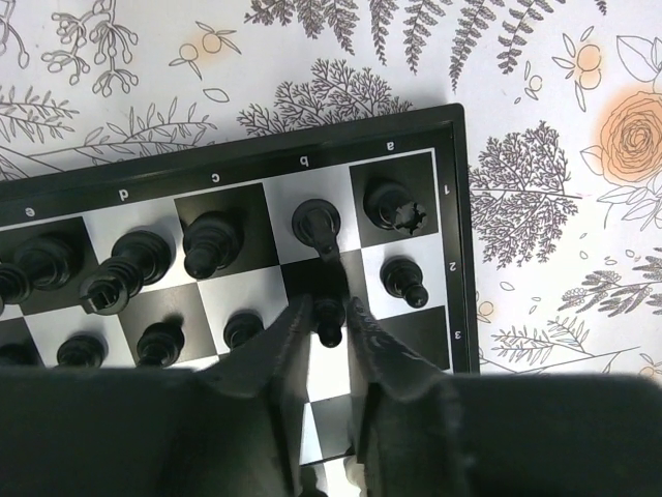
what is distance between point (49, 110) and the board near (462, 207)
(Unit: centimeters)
Around 15.7cm.
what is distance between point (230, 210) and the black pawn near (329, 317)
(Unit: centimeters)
Around 5.3cm.
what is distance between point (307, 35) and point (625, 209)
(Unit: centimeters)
Around 16.2cm.
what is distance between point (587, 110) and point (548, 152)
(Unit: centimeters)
Around 2.3cm.
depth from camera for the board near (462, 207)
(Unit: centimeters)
The board near (462, 207) sits about 15.8cm away.
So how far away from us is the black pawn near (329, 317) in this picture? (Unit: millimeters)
The camera is 151mm from the black pawn near (329, 317).
